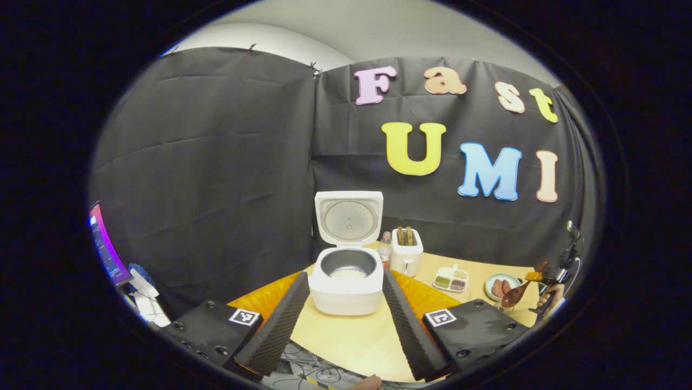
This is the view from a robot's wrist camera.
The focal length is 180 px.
**farther from camera: point (332, 84) or the white toaster at (406, 253)?**
point (332, 84)

**What distance is the small bottle at (384, 248) from the camera at? Measure in centimeters. Leave out the unit.**
73.6

**What is the true 3D distance from the rice cooker at (346, 284) to the white toaster at (406, 253)? Measure in centimeters. Leave out the unit.**
30.3

**From where this photo was taken, how far away is the rice cooker at (346, 284)? Measure in centimeters. Leave out the unit.**
48.4

**Tell me which of point (310, 194) and point (386, 207) is more distant from the lens.**
point (310, 194)

**I need to know which is nearer the camera, point (344, 110) or point (304, 194).**
point (344, 110)

**Distance from the small bottle at (384, 248) to point (310, 194)? Measure in centimeters. Leave out the unit.**
75.4

